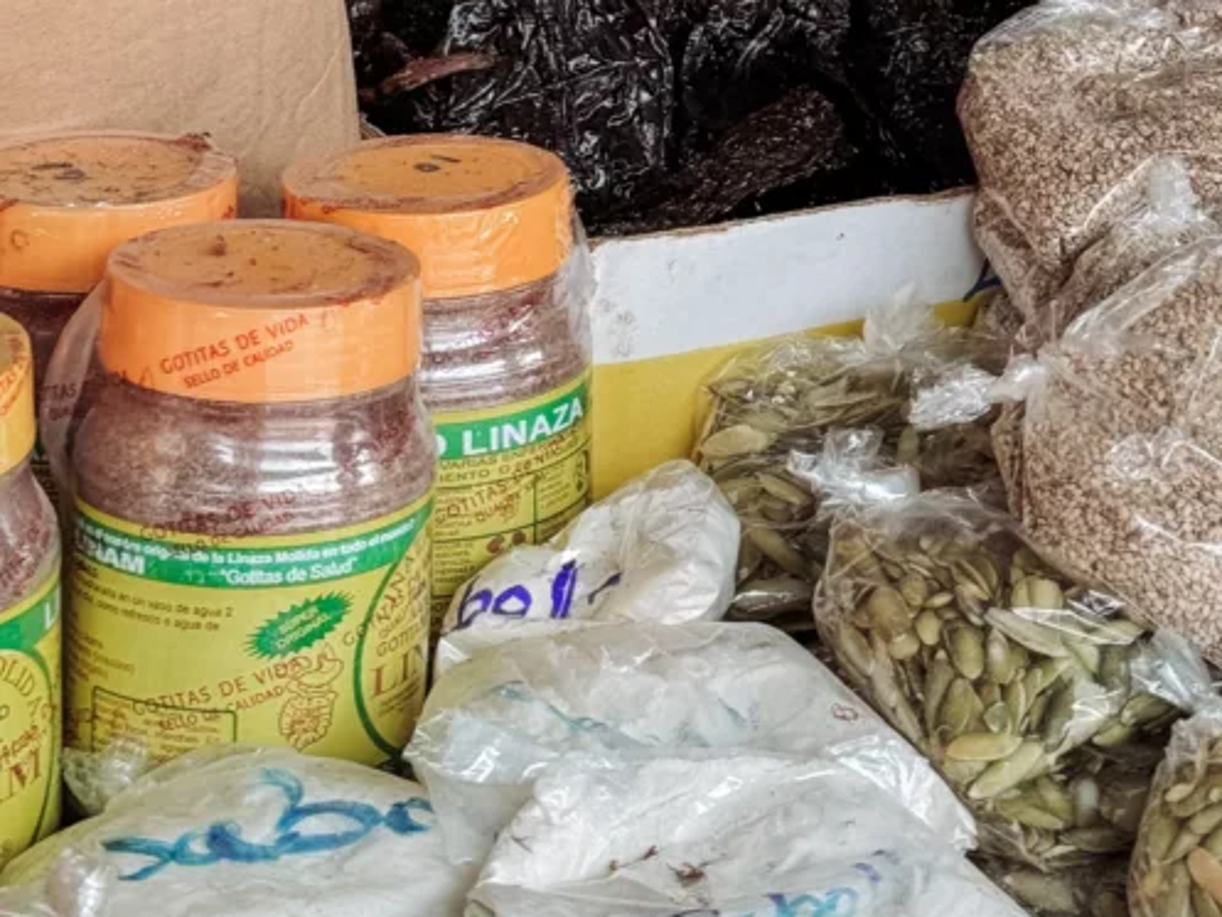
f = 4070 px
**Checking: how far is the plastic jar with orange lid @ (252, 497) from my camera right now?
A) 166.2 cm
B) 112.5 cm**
B

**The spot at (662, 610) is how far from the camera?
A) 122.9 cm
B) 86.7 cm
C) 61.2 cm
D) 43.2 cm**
A

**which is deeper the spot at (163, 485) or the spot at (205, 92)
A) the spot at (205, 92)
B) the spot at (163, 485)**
A

